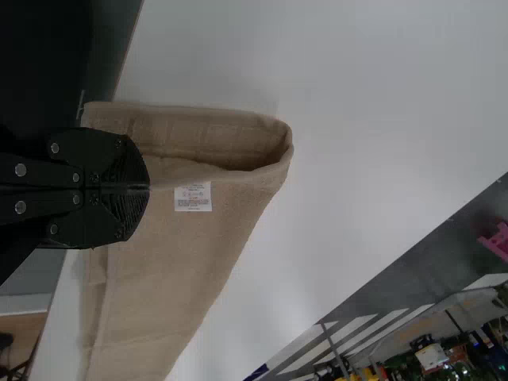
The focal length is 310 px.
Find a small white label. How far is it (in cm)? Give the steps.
Location: (193, 196)
Edge pixels: (174, 197), (210, 197)
Span in the image = 210 − 174 = 36 px
Physical span ≈ 3.6 cm
Distance = focal length × physical span ÷ span in the image = 310 × 3.6 ÷ 36 = 31.0 cm
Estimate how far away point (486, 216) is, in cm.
320.5
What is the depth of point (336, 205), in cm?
42.0
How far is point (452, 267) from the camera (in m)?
4.293
